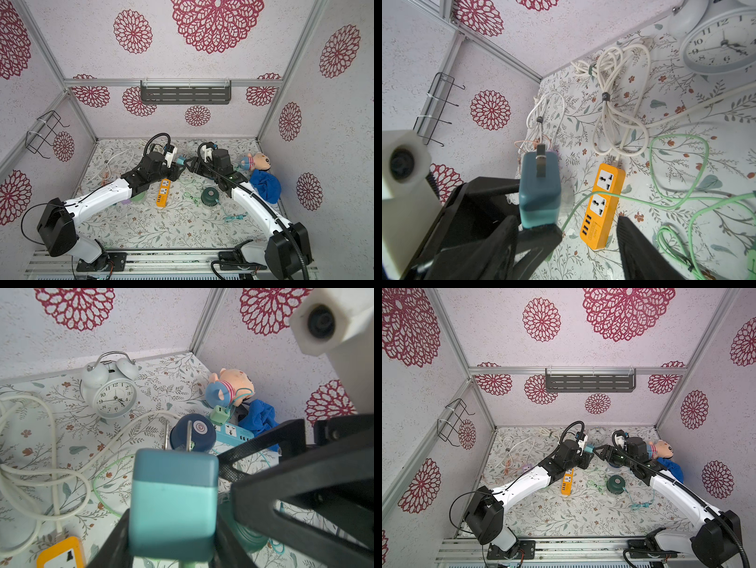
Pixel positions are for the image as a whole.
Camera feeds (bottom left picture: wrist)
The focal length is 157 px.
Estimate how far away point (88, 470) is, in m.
0.31
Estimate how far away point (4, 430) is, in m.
0.30
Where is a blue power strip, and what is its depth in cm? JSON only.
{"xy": [235, 433], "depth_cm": 43.8}
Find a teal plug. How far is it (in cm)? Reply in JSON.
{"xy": [175, 494], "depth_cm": 7.2}
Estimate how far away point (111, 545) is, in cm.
6.4
